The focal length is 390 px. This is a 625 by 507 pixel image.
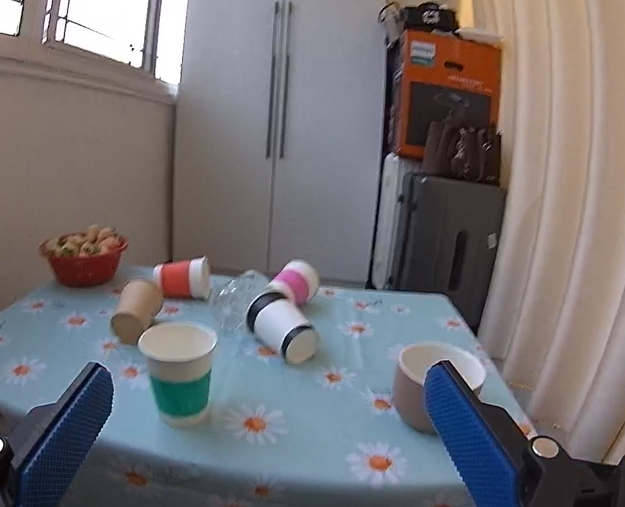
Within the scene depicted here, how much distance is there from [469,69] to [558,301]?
0.981 meters

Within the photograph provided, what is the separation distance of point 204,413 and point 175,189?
66.49 inches

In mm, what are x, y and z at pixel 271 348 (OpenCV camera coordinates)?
(-56, 133, 528)

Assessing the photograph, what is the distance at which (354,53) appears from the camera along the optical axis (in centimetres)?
167.0

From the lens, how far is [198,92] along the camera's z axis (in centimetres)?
173.7

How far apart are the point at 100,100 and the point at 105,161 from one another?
23.1 cm

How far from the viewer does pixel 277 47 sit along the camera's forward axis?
167.1 cm

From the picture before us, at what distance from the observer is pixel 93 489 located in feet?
1.049

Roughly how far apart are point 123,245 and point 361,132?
1.357 m

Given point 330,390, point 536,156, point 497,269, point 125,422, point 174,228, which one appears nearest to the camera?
point 125,422

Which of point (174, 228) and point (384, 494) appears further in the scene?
point (174, 228)

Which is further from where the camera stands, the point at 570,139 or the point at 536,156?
the point at 536,156

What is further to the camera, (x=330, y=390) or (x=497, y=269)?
(x=497, y=269)

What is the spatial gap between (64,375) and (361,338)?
42.2 cm

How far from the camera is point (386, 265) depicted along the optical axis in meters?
1.724

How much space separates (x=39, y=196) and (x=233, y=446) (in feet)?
3.150

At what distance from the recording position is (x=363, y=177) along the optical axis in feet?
6.011

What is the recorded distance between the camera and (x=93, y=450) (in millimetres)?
302

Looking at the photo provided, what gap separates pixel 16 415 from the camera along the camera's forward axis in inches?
11.88

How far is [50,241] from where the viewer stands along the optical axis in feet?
2.103

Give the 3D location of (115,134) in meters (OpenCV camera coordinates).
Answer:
(-0.730, -0.457, 1.282)

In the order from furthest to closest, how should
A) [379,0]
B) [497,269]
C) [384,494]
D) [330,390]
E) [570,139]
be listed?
[379,0]
[497,269]
[570,139]
[330,390]
[384,494]

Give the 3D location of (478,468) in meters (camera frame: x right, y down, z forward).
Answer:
(0.041, 0.050, 0.076)
